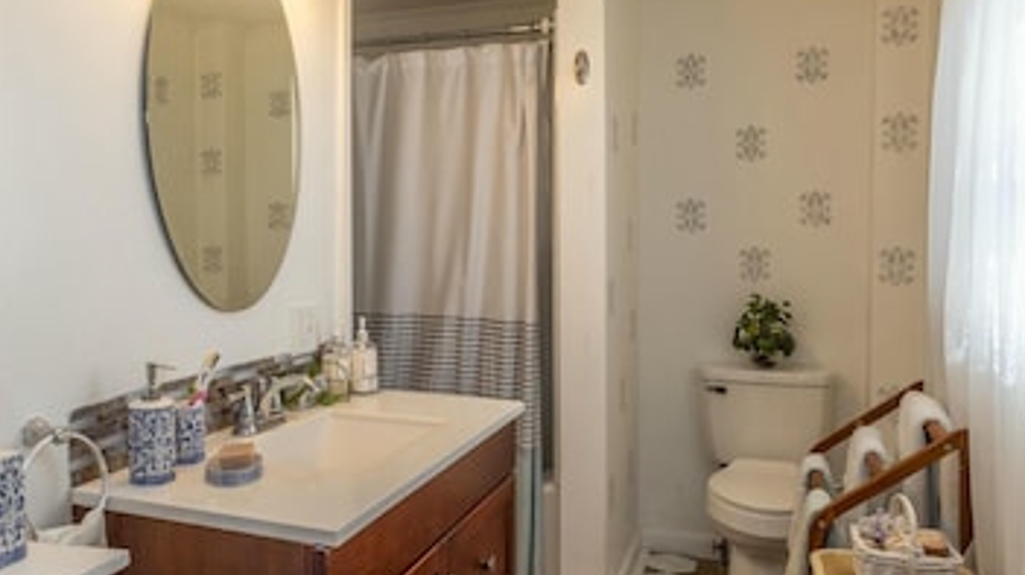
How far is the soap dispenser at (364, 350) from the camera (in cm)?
214.1
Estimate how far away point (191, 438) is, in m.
1.490
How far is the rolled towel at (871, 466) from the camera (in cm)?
210.9
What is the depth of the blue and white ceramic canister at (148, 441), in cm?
138.6
